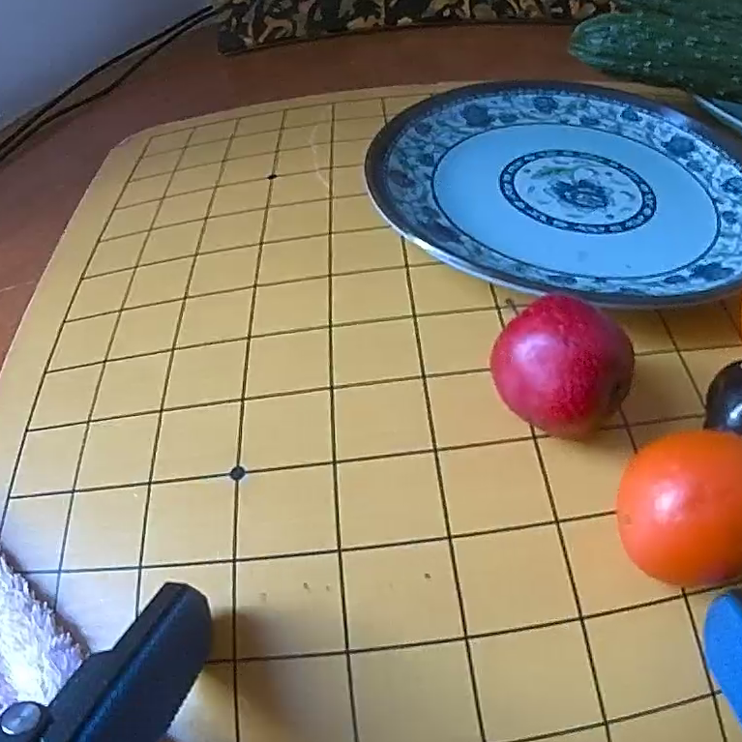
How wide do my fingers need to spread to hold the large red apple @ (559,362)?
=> The large red apple @ (559,362): about 1 in.
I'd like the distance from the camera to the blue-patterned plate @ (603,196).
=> I'd say 8 in.
